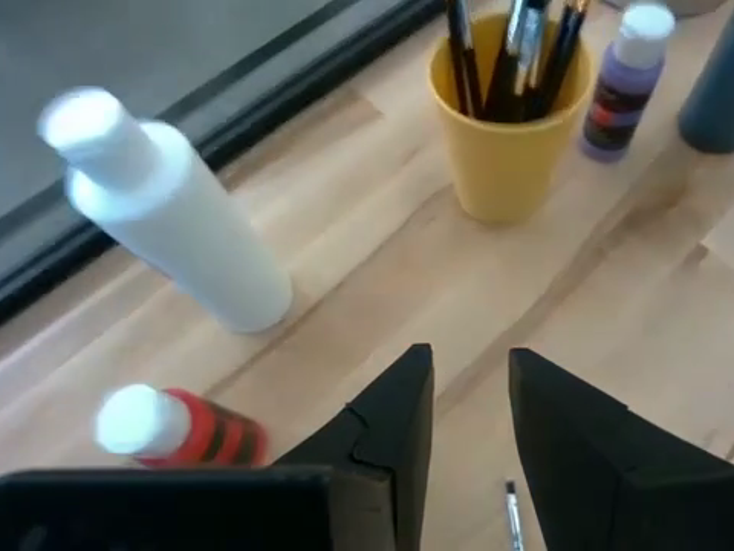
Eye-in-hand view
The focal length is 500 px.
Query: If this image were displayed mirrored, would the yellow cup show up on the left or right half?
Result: left
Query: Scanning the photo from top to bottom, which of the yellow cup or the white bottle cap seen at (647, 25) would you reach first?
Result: the white bottle cap
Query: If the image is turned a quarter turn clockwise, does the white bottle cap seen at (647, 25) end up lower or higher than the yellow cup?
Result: lower
